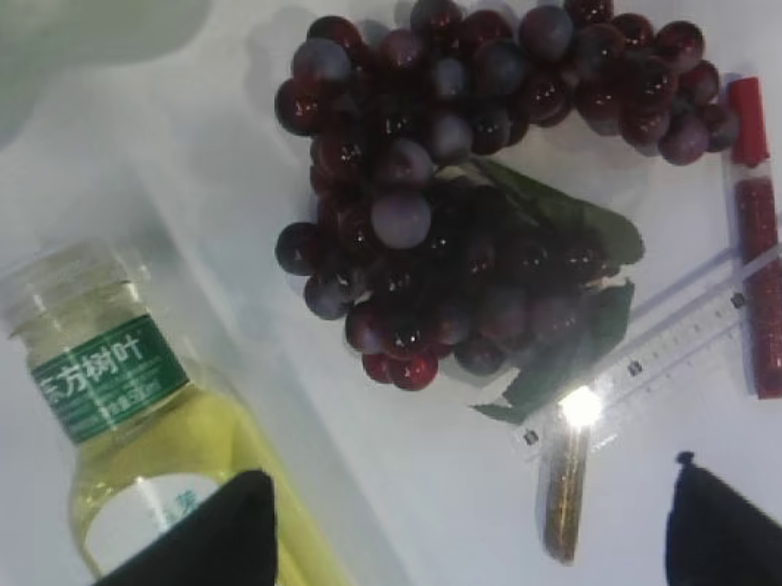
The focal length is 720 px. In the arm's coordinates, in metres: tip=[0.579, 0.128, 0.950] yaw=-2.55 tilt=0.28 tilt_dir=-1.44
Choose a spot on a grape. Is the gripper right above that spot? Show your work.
Grape: pixel (444, 222)
Spot straight below the gripper: (417, 376)
Error right in the image ≈ 0.008 m
Error up in the image ≈ 0.053 m
Image right, in the arm's axes = (cos(yaw), sin(yaw)) = (cos(-2.55), sin(-2.55)) = (-0.830, -0.558)
Image up, in the arm's axes = (-sin(yaw), cos(yaw)) = (0.558, -0.830)
Move = error right · image right + error up · image up = 0.008 · (-0.830, -0.558) + 0.053 · (0.558, -0.830) = (0.023, -0.048) m
Target = tip + move = (0.579, 0.128) + (0.023, -0.048) = (0.602, 0.080) m
Length of the move = √(0.023² + (-0.048)²) = 0.053 m
Lined up (within 0.02 m)? 0.053 ≥ 0.02, so no
